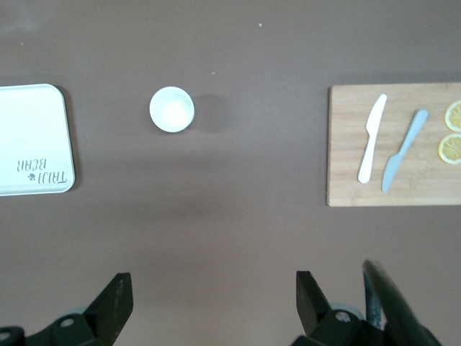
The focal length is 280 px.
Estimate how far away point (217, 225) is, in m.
0.588
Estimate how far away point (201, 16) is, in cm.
53.1
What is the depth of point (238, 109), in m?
0.554
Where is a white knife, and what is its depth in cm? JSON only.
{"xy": [373, 122], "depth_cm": 53.1}
